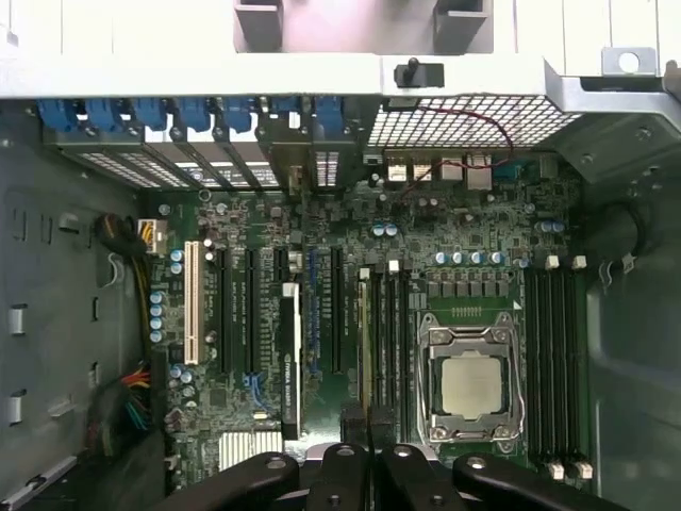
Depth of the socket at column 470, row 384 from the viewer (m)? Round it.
0.30
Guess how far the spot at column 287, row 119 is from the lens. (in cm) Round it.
20
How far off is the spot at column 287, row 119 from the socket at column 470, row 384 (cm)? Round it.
22
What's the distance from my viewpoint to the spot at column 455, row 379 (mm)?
302
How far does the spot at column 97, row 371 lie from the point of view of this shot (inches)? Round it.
10
